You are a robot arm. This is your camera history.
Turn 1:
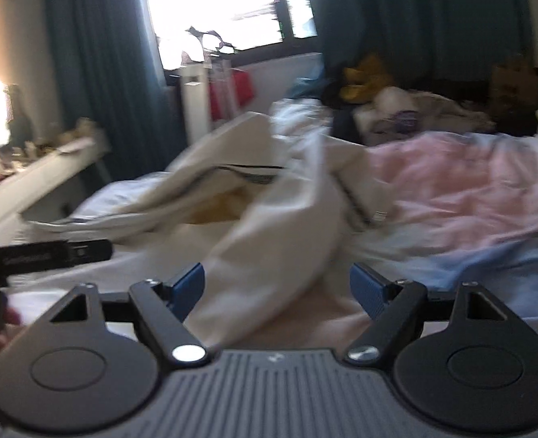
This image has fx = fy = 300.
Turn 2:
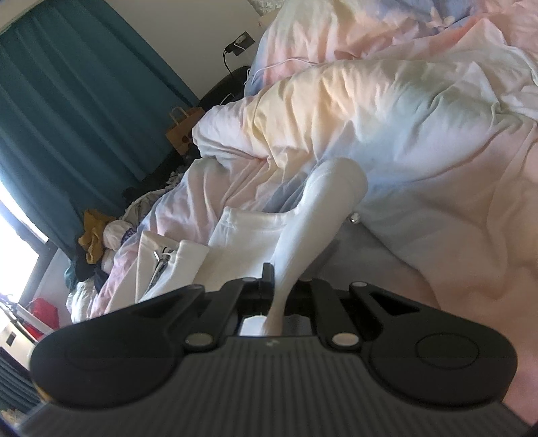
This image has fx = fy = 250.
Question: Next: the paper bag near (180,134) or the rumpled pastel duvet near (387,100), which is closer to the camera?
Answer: The rumpled pastel duvet.

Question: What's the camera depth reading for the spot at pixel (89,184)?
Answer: 119.3 cm.

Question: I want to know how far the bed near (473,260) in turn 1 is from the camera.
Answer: 29.5 cm.

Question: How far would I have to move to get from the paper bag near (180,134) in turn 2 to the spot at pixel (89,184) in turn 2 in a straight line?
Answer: 64.1 cm.

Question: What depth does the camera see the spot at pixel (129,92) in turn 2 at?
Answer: 135.3 cm.

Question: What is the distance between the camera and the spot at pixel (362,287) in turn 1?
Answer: 11.8 cm.

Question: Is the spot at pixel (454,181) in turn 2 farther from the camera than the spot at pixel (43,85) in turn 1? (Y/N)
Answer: N.

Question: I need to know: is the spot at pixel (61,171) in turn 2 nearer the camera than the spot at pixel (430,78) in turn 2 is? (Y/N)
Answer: N.

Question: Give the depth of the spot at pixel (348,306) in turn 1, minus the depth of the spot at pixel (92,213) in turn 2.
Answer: -76.9 cm.

